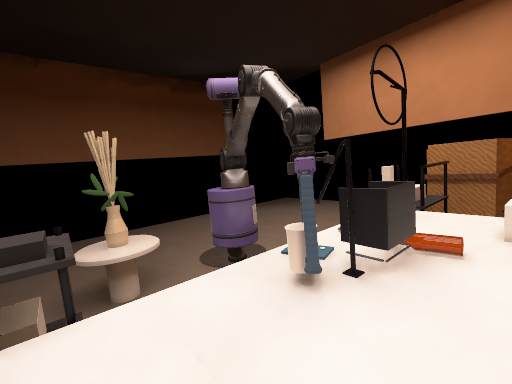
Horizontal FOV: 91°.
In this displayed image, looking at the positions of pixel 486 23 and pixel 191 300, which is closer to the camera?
pixel 191 300

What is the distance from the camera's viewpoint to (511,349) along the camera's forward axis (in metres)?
0.449

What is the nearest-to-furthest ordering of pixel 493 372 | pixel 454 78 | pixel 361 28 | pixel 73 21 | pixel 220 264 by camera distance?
pixel 493 372 < pixel 220 264 < pixel 73 21 < pixel 454 78 < pixel 361 28

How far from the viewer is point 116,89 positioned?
20.950 feet

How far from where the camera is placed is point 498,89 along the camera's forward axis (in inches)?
135.37

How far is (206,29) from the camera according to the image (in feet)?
12.374

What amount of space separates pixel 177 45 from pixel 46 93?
359.8cm

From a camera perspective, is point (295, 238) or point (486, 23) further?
point (486, 23)

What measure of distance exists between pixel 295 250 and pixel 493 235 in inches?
35.30

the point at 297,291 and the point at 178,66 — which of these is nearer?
the point at 297,291

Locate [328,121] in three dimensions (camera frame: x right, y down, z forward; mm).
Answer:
(1607, -1562, 5563)

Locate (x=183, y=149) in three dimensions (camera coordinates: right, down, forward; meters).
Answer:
(-2.177, -1.276, 7.537)

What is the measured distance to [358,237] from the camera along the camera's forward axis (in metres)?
0.830

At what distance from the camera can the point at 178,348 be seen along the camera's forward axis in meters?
0.518

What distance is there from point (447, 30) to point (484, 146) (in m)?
2.653

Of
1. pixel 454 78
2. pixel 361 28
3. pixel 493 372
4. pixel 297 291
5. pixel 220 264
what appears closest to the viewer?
pixel 493 372

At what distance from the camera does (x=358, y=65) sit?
4.882 metres

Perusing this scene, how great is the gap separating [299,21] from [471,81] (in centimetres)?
265.5

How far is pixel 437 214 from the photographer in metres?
1.423

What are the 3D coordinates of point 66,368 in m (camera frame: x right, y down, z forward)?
(-0.374, 0.349, 0.496)

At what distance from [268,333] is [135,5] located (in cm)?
395.8

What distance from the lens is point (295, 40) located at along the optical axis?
14.283 ft

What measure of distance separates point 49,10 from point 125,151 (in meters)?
3.791
